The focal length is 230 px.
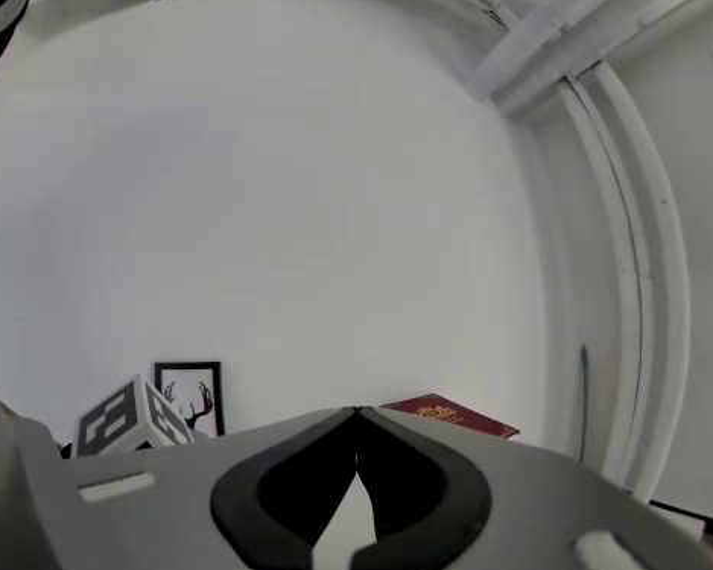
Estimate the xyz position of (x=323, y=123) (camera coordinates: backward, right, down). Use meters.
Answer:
(-0.586, -0.097, -0.466)

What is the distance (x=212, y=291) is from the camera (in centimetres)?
46.1

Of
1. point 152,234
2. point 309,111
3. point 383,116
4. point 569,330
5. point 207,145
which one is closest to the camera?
point 152,234

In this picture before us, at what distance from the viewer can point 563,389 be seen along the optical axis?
0.794 metres

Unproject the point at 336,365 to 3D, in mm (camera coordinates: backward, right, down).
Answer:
(-519, -47, 190)

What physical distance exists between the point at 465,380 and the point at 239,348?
2.070ft

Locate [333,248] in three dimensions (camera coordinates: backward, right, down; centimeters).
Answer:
(-55.3, -5.5, -8.9)

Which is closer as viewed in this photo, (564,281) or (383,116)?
(383,116)

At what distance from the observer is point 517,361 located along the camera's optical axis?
2.302 feet

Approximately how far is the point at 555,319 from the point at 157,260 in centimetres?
139.6

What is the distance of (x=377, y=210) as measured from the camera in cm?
60.1

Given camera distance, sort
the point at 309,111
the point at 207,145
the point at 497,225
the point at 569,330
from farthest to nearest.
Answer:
1. the point at 569,330
2. the point at 497,225
3. the point at 309,111
4. the point at 207,145

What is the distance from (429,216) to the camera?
65.0 centimetres

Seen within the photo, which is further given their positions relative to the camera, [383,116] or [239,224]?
[383,116]

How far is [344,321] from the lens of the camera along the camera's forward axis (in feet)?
1.767

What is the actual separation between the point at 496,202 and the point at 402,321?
0.601 meters

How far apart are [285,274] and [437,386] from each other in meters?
0.506

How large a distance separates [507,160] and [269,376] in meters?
1.192

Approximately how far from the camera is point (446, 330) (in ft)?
2.033

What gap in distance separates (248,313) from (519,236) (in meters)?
0.963

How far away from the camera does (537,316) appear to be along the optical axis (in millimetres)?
763

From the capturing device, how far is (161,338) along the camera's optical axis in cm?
41.4

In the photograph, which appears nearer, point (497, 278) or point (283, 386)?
point (283, 386)
